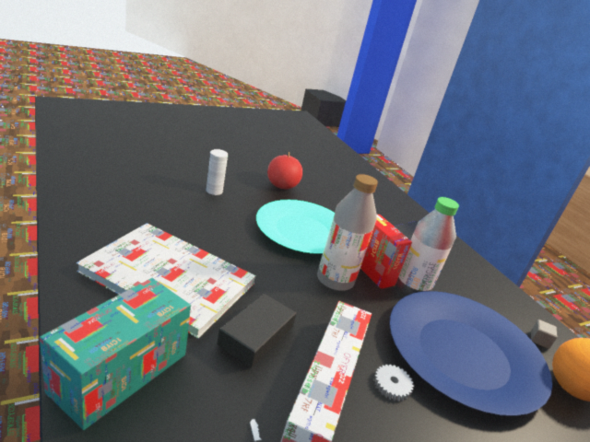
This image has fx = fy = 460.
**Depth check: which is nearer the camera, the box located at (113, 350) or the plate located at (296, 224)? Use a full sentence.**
Weighing the box located at (113, 350) against the plate located at (296, 224) for camera distance, the nearer is the box.

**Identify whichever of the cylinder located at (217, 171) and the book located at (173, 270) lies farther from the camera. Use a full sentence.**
Comparing the book located at (173, 270) and the cylinder located at (217, 171), the more distant object is the cylinder.

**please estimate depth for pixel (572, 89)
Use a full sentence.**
Seen from the camera, pixel (572, 89) lies at a depth of 1626mm.

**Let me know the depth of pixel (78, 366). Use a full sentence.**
Seen from the camera, pixel (78, 366) lies at a depth of 396mm.

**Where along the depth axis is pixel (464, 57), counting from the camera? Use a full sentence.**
From where the picture was taken, pixel (464, 57) is about 2038mm away.

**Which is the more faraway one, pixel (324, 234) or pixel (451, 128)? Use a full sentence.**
From the camera's viewpoint, the farther of pixel (324, 234) and pixel (451, 128) is pixel (451, 128).

